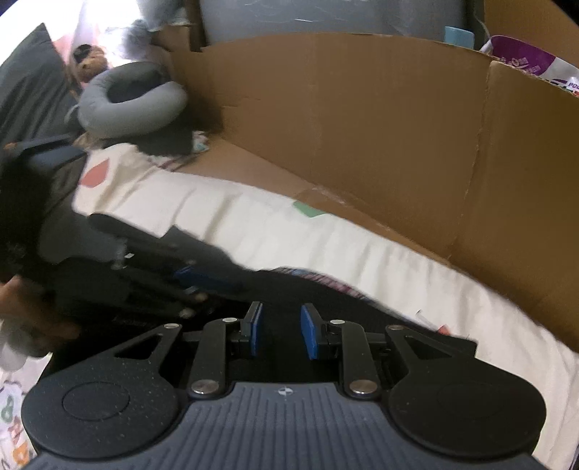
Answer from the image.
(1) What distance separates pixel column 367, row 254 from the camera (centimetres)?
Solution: 26cm
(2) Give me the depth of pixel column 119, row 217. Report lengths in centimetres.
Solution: 36cm
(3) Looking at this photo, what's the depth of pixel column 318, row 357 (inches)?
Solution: 3in
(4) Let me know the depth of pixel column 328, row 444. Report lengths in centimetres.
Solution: 4cm
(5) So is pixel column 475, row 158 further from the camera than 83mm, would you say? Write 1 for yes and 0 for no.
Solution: 1
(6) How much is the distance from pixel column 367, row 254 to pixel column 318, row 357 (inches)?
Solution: 7in
